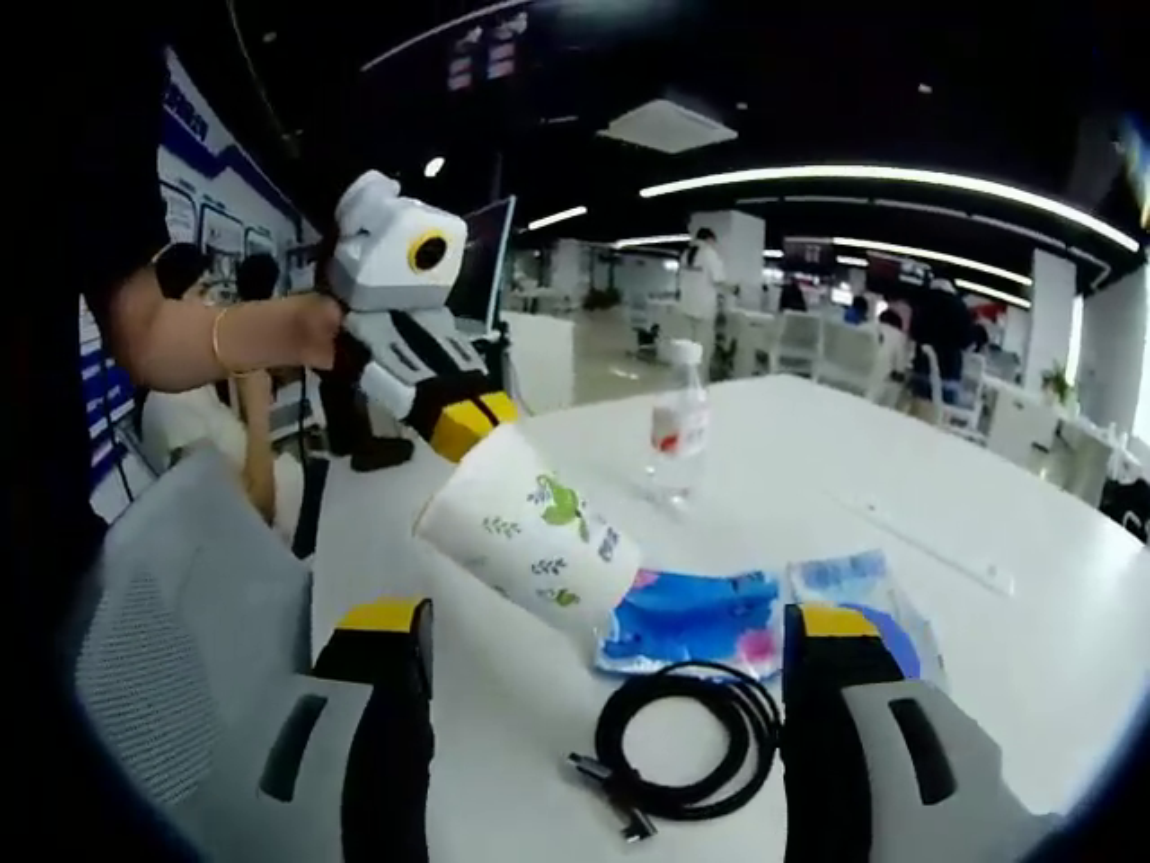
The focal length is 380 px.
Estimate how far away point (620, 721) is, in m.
0.178
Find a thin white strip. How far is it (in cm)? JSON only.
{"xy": [895, 247], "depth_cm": 365.5}
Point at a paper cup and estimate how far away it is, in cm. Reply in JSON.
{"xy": [505, 516], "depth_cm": 13.0}
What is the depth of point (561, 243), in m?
5.149
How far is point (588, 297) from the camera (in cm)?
539.9
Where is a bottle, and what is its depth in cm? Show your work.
Position in the image: (680, 418)
Opposite edges: (652, 420), (709, 425)
Span in the image = √((709 - 652)² + (425 - 420)²) = 57 px
Physical span ≈ 6.0 cm
Depth = focal length · physical span / span in the image = 380 · 6.0 / 57 = 40.0 cm
